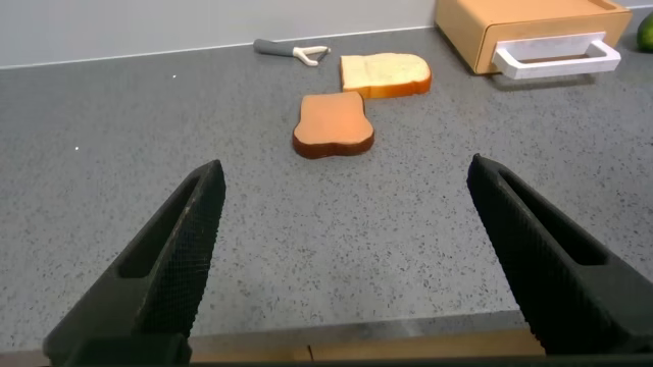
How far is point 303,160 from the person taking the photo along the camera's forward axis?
39.3cm

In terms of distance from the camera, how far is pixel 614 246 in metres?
0.284

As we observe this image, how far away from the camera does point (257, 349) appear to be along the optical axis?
0.864 ft

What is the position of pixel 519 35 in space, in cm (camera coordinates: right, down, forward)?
(27.6, -20.3, 45.1)

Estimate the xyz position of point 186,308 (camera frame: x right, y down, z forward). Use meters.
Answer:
(-0.035, 0.033, 0.085)

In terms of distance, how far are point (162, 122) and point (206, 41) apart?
0.257 metres

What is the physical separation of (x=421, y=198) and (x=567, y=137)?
20.9 cm

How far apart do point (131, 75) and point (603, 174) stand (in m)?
0.707

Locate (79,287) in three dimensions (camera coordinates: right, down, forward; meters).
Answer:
(-0.216, 0.095, 0.293)

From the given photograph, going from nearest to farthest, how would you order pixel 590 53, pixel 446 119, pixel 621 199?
pixel 621 199 < pixel 446 119 < pixel 590 53

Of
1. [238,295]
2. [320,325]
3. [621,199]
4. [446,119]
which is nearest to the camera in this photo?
[320,325]

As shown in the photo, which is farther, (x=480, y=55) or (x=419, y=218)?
(x=480, y=55)

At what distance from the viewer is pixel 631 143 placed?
0.371m

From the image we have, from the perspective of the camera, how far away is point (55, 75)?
0.612 meters

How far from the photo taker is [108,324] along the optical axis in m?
0.062

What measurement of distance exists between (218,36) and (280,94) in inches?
9.55

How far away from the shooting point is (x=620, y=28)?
0.451 meters

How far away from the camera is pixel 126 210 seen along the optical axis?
1.169 ft

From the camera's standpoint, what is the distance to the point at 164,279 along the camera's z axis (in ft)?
0.245

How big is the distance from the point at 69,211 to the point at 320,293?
29.7cm

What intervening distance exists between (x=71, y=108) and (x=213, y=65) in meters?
0.236

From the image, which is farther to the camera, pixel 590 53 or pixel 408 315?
pixel 590 53

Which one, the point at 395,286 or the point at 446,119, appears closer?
the point at 395,286
